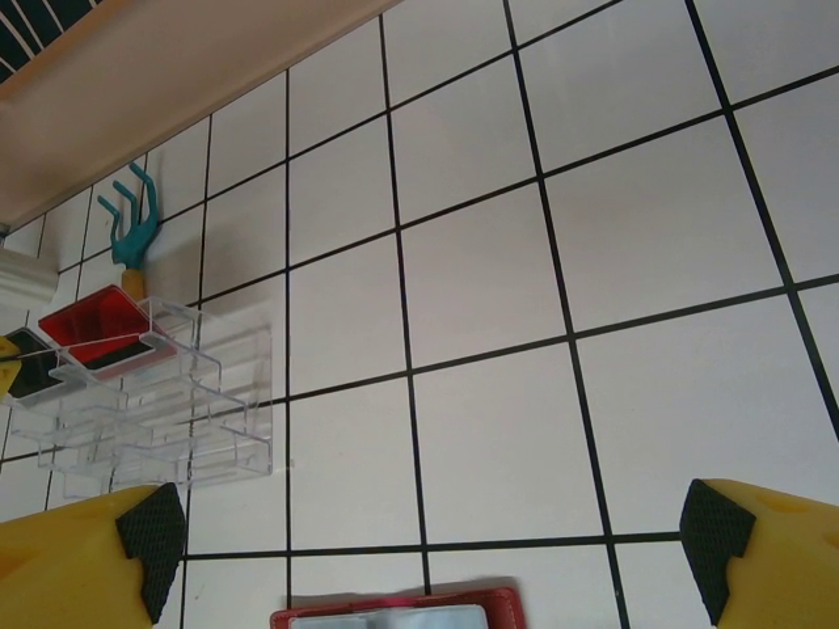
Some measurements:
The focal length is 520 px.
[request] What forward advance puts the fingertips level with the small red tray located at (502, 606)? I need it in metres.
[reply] About 0.096 m
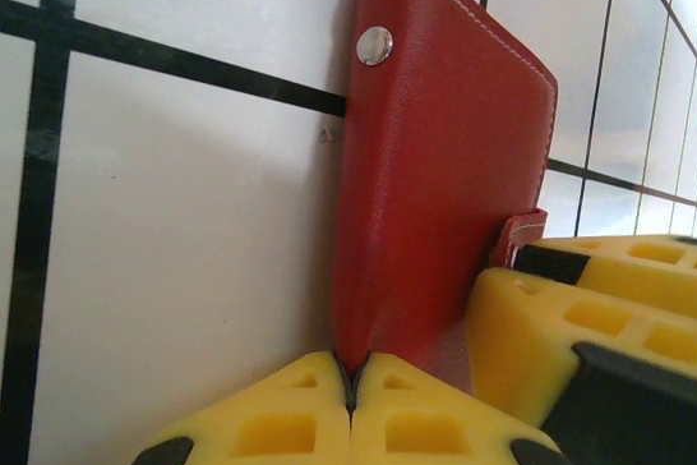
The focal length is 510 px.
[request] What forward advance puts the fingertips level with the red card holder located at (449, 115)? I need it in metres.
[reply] About 0.031 m
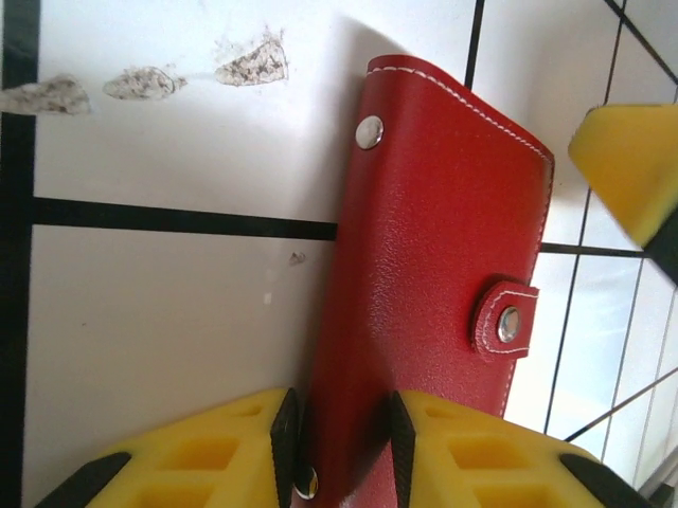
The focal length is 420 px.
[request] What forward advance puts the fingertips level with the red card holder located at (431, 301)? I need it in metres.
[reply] About 0.014 m
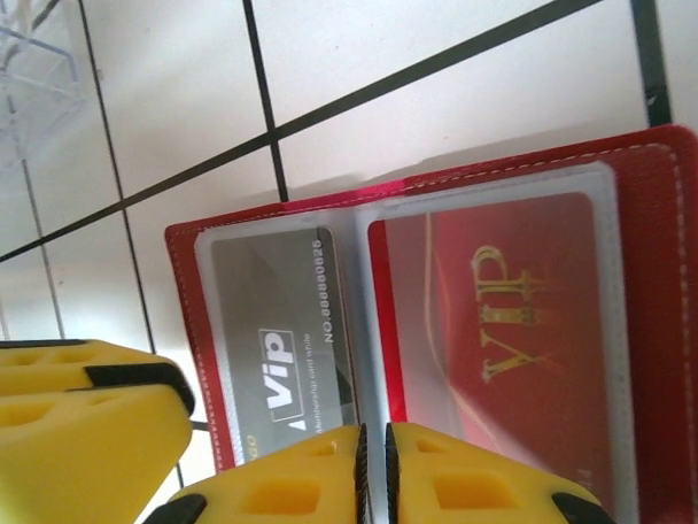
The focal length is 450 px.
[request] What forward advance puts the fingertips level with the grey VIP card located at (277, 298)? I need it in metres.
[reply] About 0.047 m
